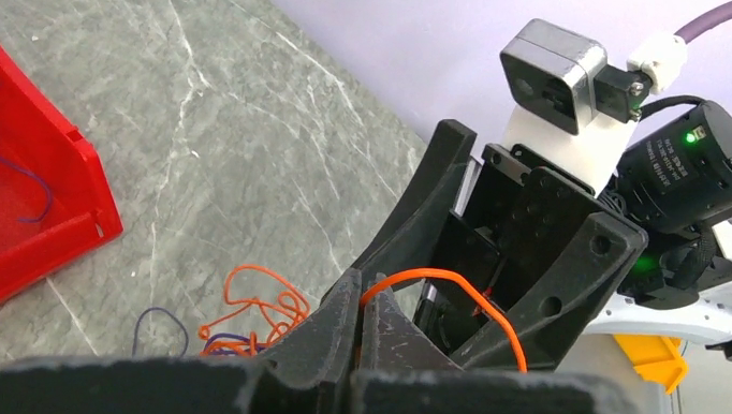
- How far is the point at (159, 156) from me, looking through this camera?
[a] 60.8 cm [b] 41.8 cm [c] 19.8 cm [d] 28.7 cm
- [b]
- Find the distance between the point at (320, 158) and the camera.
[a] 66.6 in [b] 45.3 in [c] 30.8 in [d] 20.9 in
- [d]
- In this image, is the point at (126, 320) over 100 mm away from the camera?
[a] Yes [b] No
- [a]
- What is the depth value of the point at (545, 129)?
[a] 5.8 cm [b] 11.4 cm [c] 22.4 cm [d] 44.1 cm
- [c]
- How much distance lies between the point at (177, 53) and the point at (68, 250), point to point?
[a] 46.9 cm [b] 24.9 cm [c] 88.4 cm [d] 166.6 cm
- [b]
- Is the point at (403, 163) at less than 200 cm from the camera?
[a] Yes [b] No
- [a]
